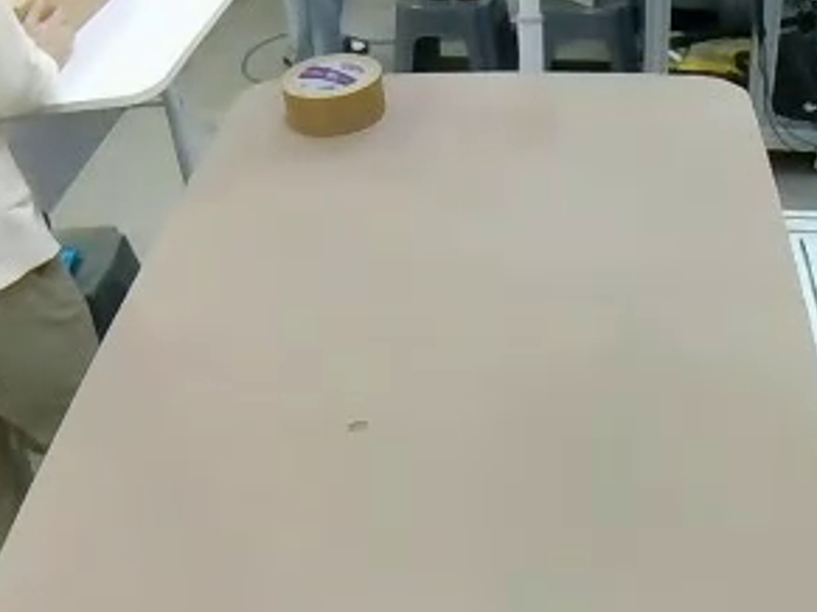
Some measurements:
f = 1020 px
Tell me how wide the tape roll seen at column 335, row 88 is.
109 mm

